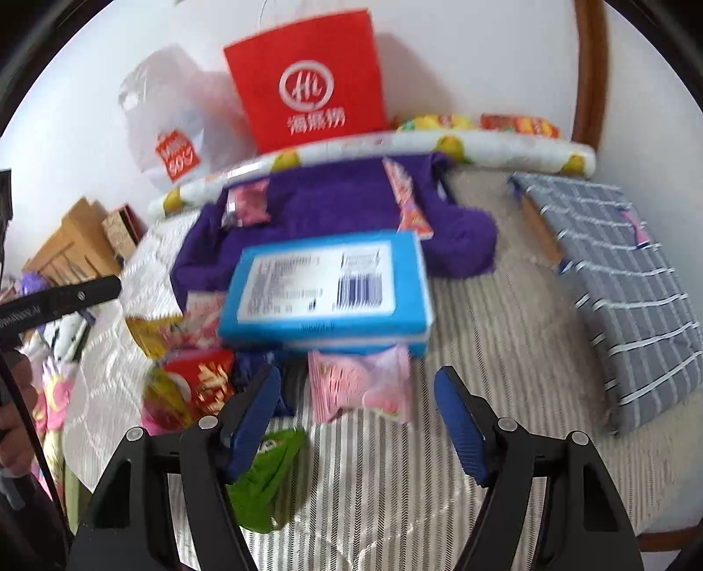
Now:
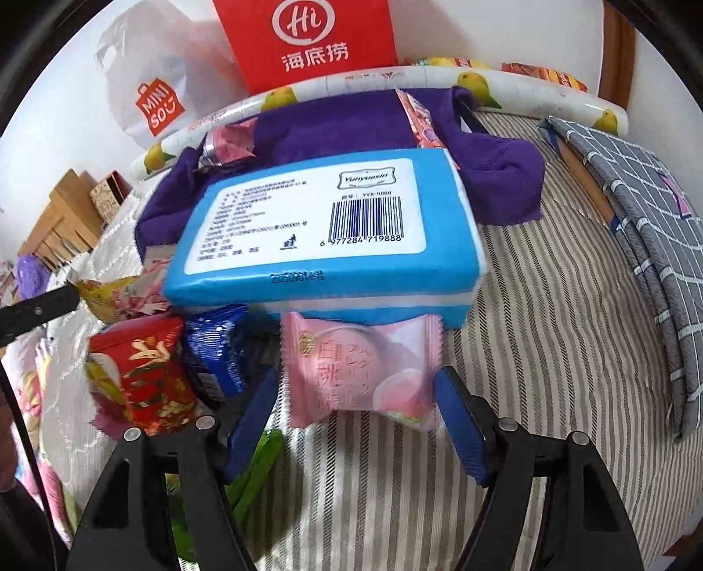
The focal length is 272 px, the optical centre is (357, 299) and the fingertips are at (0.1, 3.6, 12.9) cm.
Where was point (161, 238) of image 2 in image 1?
[195, 285]
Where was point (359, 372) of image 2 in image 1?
[355, 384]
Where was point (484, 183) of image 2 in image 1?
[444, 252]
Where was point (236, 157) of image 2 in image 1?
[254, 220]
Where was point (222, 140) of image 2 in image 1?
[242, 202]
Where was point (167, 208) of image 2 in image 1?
[196, 259]
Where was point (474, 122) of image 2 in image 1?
[448, 187]
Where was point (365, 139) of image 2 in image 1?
[358, 205]
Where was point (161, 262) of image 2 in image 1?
[202, 306]
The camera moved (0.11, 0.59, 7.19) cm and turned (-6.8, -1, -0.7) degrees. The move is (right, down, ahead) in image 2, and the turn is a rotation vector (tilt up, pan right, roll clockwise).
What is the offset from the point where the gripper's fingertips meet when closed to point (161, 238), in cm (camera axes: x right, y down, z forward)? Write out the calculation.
Match in image 1: (195, 285)
Lens distortion: too large to triangulate
Estimated depth ≈ 18.9 cm
Right of the camera ≈ -17.3 cm
Down from the camera ≈ -5.3 cm
Offset = (right, down, depth) − fingertips = (-17.3, -5.3, 18.9) − (0.1, 3.6, 12.9) = (-17.4, -8.9, 6.0) cm
Between the fingers? no
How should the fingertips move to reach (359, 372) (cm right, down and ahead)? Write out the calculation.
Match in image 1: (355, 384)
Lens distortion: too large to triangulate
Estimated depth ≈ 11.3 cm
Right of the camera = (x − centre x) × depth ÷ focal length = (359 − 357) × 11.3 ÷ 272 = 0.1 cm
Down from the camera = (y − centre y) × depth ÷ focal length = (372 − 299) × 11.3 ÷ 272 = 3.0 cm
Offset = (right, down, depth) − fingertips = (0.1, 3.0, 11.3) − (0.1, 3.6, 12.9) = (0.0, -0.6, -1.6) cm
Between the fingers? yes
